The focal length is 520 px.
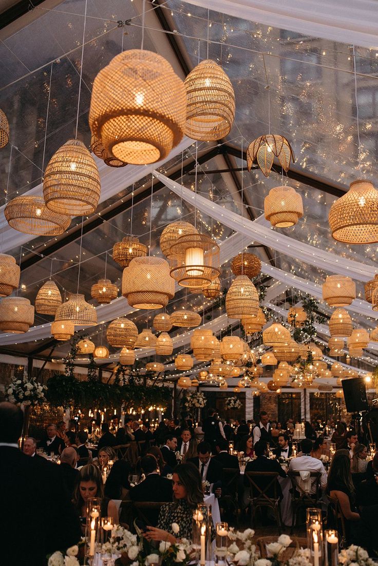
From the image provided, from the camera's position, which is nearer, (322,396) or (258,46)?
(258,46)

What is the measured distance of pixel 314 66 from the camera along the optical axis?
536cm

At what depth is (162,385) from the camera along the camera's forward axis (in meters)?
23.9

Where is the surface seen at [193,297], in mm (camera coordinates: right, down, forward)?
(125, 410, 14914)

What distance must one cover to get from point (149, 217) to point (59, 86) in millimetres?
4310

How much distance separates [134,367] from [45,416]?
15.0ft

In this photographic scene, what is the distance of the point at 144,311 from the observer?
14.4 m

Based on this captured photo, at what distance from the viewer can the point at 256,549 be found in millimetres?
3217

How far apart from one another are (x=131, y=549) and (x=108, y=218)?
7.66m

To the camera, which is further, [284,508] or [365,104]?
[284,508]

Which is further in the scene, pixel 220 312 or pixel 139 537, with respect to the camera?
pixel 220 312

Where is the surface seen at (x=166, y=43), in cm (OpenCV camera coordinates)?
(-29, -308, 670)

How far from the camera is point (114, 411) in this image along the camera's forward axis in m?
18.4

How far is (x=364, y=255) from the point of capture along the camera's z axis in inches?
354

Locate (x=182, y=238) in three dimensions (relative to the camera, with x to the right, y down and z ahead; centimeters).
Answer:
(-7, -47, 549)

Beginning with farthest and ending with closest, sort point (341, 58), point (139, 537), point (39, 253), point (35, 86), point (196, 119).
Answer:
point (39, 253) > point (35, 86) > point (341, 58) > point (196, 119) > point (139, 537)

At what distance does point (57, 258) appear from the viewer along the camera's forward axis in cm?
1024

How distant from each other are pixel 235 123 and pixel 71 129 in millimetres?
2411

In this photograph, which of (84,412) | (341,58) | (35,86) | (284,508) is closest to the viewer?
(341,58)

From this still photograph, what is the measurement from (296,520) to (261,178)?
5641 millimetres

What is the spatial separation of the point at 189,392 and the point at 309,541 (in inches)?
912

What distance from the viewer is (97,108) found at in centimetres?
232

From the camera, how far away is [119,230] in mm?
10188
